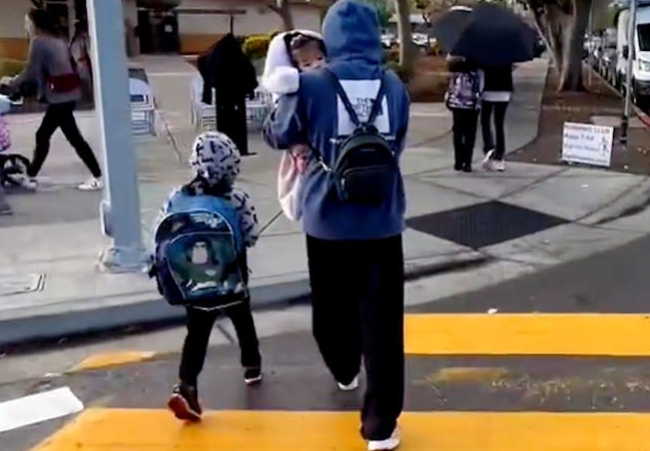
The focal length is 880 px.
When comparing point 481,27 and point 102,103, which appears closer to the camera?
point 102,103

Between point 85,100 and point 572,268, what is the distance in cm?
1373

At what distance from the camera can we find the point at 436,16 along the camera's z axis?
34.9 feet

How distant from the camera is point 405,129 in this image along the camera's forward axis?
156 inches

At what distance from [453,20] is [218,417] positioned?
250 inches

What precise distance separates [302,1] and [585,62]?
60.4 feet

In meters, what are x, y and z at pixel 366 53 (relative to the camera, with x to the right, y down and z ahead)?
(0.18, -0.74, 3.84)

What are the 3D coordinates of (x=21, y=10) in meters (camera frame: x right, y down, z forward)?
(-11.09, -7.86, 32.97)

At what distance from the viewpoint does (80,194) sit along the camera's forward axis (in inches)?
373

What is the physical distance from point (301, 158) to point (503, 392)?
1.71 meters

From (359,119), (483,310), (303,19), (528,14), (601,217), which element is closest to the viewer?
(359,119)

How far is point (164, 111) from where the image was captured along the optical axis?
1853 centimetres

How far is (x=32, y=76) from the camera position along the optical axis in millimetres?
9340

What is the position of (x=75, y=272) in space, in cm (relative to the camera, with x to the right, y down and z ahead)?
(-187, 35, 672)

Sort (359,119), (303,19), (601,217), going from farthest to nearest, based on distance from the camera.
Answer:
(303,19) > (601,217) > (359,119)

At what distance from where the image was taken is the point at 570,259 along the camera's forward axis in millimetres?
7270

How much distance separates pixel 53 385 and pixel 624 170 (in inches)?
320

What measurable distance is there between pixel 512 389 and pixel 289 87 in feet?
6.81

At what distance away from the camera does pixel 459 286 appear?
6.66 metres

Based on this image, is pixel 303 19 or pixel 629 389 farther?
pixel 303 19

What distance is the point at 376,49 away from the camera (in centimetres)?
386

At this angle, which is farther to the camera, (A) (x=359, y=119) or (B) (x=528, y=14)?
(B) (x=528, y=14)

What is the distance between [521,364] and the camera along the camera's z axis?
16.5ft
